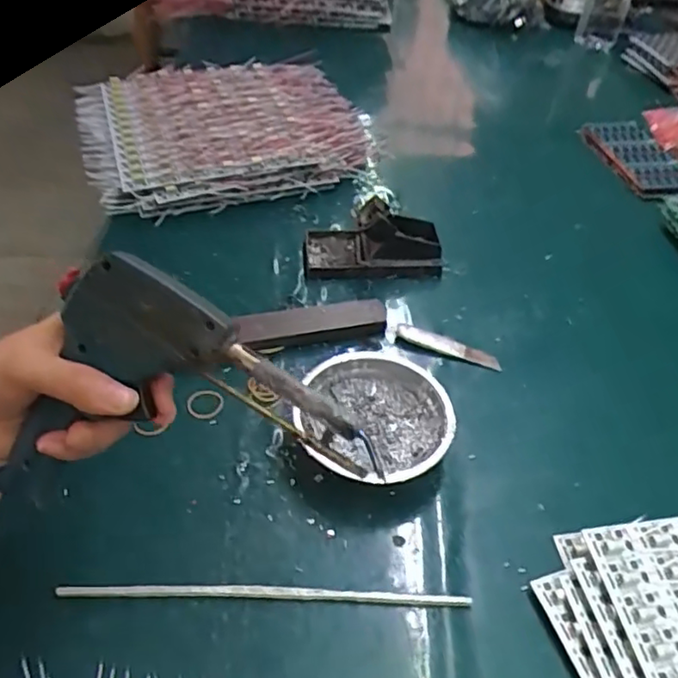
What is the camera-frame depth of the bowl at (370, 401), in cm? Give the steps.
Edges: (291, 415), (456, 415)
Real size parallel to the image plane ≈ 13.9 cm
Size in pixels = 456 − 291 = 165 px
Focal length ≈ 620 px
Distance = focal length × real size / size in pixels = 620 × 13.9 / 165 = 52.2 cm
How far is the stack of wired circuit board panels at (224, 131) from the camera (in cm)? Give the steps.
Edges: (86, 176), (368, 119)
Real size parallel to the image plane ≈ 38.0 cm
Size in pixels = √((368 − 86)² + (176 − 119)²) = 288 px
Distance = focal length × real size / size in pixels = 620 × 38.0 / 288 = 81.8 cm
